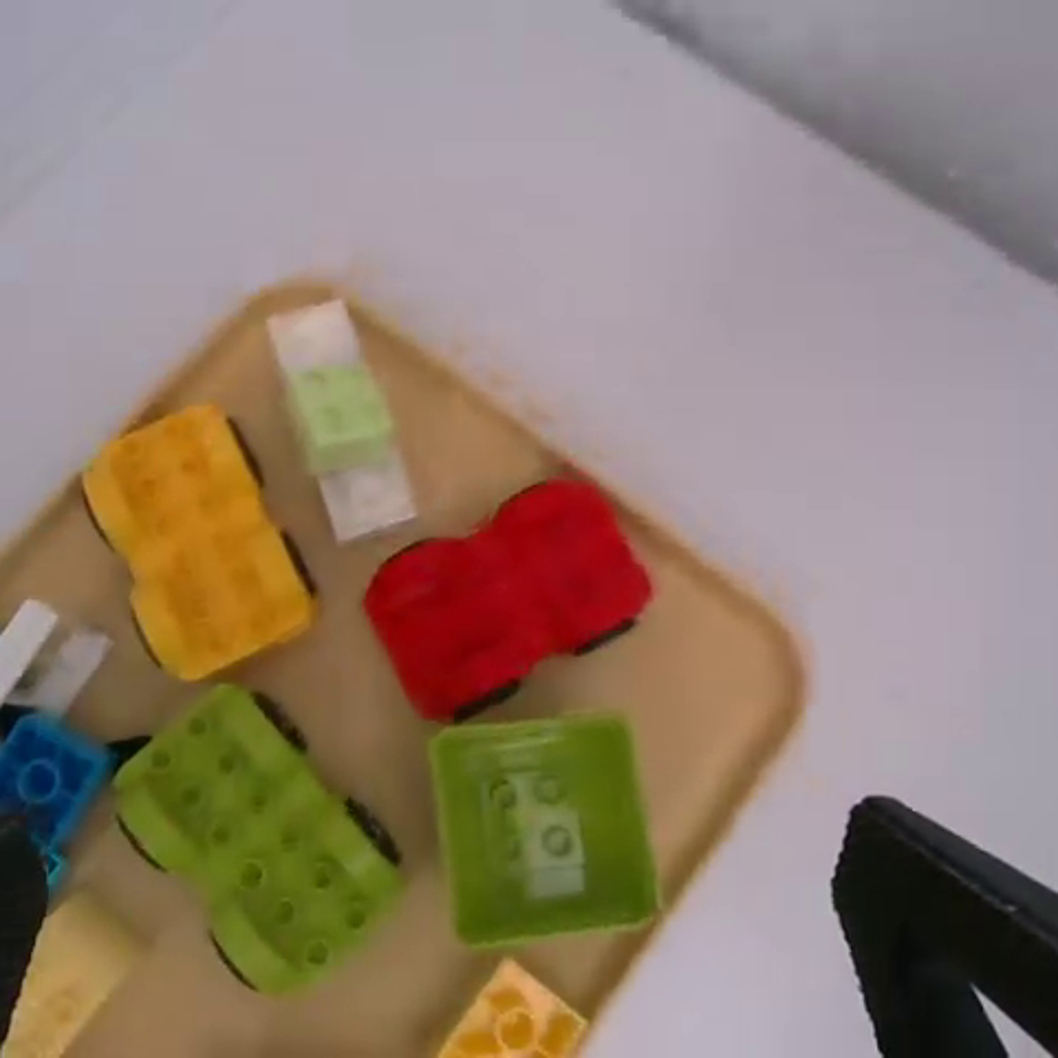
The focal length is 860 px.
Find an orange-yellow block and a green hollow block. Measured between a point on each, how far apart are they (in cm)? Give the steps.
Orange-yellow block: pixel (512, 1021), depth ~ 27.2 cm
Green hollow block: pixel (545, 829), depth ~ 27.9 cm
Gap in the image plane ~ 6.0 cm
Depth gap = 27.9 - 27.2 = 0.7 cm
Total distance = sqrt(gap in the image plane**2 + depth gap**2) = sqrt(6.0**2 + 0.7**2) = 6.0 cm
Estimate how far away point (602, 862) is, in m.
0.28
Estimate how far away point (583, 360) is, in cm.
36.8
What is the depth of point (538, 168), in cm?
39.6
